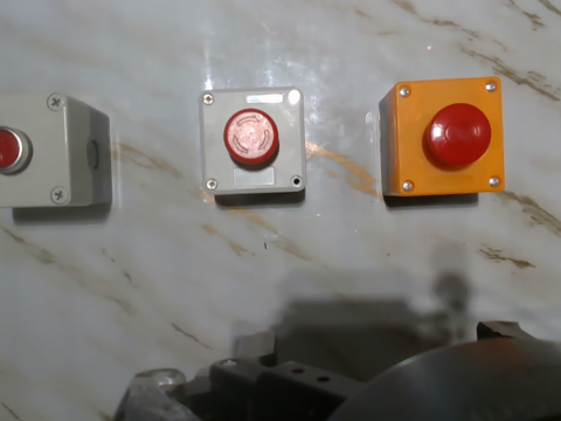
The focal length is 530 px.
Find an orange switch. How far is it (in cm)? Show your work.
Position in the image: (443, 139)
Edge pixels: (381, 139), (503, 134)
Span in the image = √((503 − 381)² + (139 − 134)²) = 122 px
Actual span ≈ 8.5 cm
Depth = focal length × actual span ÷ span in the image = 530 × 8.5 ÷ 122 = 36.9 cm
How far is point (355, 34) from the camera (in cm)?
42.3
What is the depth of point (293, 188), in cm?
36.1
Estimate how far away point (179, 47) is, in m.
0.424
